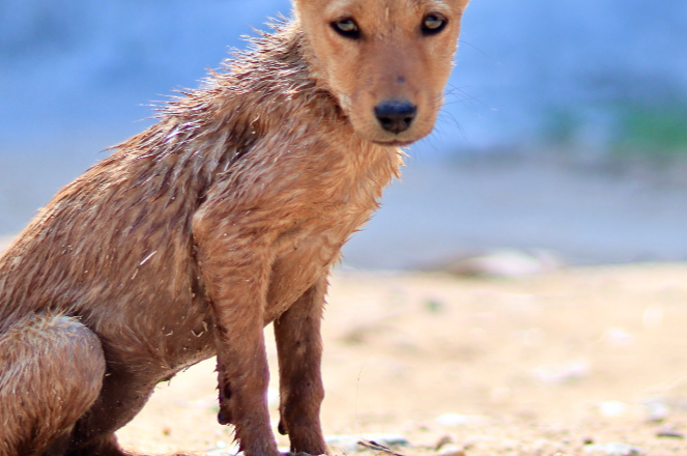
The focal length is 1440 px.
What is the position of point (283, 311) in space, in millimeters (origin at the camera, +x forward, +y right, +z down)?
(3973, -162, 227)

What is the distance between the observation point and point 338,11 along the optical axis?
11.6 feet

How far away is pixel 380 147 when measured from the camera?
3.75 m

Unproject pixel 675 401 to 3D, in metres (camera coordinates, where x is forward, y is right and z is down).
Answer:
(5.28, 1.23, 0.64)

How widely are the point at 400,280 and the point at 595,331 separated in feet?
4.36

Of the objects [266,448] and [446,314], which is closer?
[266,448]

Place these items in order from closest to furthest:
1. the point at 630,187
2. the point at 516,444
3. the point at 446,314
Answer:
the point at 516,444 → the point at 446,314 → the point at 630,187

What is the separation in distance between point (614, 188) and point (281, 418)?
6283 millimetres

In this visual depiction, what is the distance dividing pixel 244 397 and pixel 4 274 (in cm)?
79

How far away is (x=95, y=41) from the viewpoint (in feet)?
47.5

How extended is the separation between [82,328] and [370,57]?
1.03 metres

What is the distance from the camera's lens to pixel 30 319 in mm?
3875

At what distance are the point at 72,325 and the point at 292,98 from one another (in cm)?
81

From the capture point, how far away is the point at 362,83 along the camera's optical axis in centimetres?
348

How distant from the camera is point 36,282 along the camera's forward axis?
3.96m

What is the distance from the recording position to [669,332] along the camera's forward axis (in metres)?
6.29

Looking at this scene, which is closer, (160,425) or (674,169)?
(160,425)

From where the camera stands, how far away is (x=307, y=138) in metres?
3.65

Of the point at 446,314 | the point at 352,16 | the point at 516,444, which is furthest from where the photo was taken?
the point at 446,314

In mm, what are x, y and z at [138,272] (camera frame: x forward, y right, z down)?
(3850, -537, 114)

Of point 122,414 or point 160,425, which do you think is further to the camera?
point 160,425

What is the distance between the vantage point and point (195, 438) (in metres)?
4.73

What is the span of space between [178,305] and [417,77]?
918 mm
